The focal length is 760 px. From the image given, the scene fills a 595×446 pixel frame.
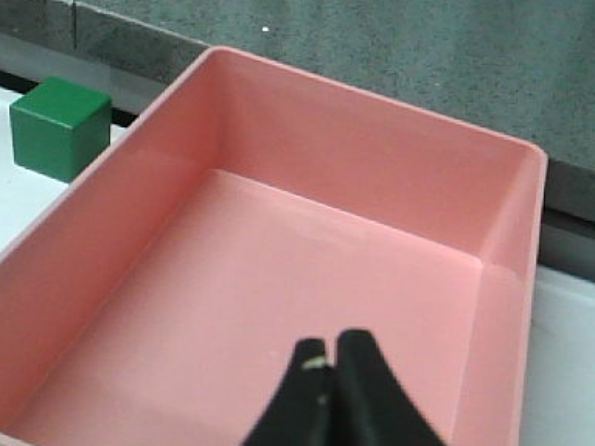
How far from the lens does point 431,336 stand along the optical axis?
475 mm

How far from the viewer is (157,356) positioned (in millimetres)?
432

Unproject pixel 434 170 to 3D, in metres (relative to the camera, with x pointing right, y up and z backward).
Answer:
(0.093, 0.036, -0.509)

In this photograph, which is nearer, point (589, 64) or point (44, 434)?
point (44, 434)

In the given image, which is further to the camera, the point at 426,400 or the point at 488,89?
the point at 488,89

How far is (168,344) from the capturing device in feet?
1.442

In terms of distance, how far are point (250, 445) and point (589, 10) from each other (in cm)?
72.4

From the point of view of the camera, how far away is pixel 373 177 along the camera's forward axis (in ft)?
1.734

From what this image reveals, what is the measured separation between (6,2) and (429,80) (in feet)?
1.024

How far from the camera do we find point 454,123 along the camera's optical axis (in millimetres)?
486

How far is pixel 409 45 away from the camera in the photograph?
586 mm

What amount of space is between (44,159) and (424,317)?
28.2 centimetres

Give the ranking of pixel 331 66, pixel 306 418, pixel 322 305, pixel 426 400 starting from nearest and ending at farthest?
1. pixel 306 418
2. pixel 426 400
3. pixel 322 305
4. pixel 331 66

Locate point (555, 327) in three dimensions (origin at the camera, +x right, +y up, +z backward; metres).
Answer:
(0.171, -0.069, -0.502)

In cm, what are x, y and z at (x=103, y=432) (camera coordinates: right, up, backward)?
(-9.6, -10.4, -39.3)

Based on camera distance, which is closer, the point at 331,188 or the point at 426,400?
the point at 426,400

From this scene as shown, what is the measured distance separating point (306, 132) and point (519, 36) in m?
0.235

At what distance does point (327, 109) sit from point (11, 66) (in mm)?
261

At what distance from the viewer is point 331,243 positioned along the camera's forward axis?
526mm

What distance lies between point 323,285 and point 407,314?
57mm

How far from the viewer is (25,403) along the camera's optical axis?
39.8 cm

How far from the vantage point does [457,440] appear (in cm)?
40.7

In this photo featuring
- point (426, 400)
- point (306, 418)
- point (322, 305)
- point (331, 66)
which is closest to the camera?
point (306, 418)
